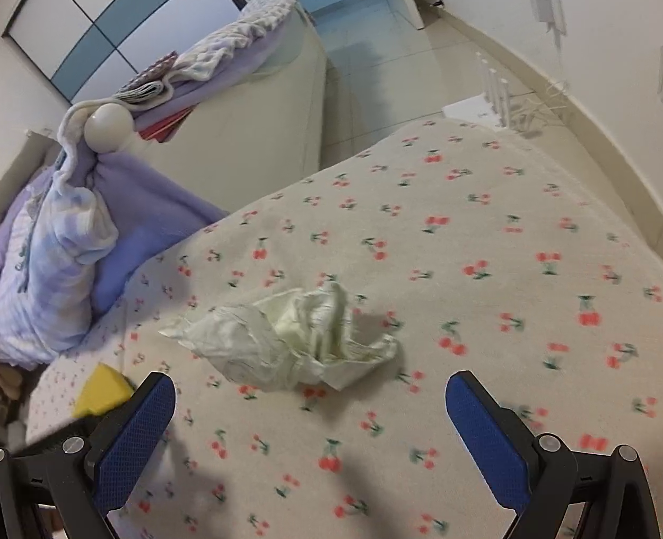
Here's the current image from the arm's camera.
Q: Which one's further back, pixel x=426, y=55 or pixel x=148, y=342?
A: pixel x=426, y=55
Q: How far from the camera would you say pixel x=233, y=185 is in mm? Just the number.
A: 417
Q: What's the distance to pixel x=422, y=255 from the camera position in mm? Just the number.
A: 188
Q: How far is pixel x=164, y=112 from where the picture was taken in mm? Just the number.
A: 312
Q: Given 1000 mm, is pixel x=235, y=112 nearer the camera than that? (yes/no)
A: Yes
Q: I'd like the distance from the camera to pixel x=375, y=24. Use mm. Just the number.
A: 1641
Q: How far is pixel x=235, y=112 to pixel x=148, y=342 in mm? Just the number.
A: 380
